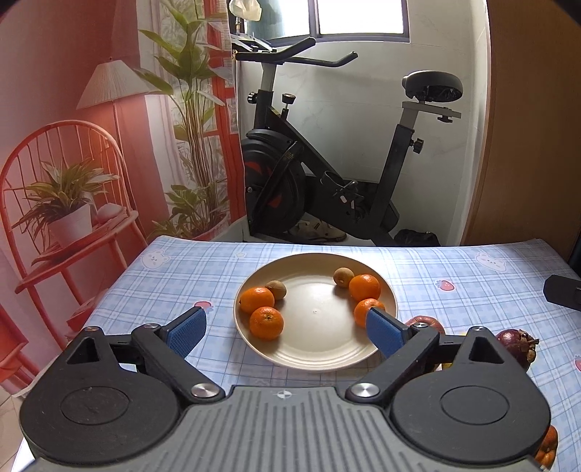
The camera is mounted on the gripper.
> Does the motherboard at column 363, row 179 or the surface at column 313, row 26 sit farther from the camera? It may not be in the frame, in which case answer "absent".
absent
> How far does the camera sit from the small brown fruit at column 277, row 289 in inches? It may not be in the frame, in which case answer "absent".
13.4 in.
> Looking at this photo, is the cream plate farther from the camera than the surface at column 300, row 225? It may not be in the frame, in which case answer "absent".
no
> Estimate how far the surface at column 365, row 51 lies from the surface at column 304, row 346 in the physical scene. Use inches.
The distance is about 46.9 in.
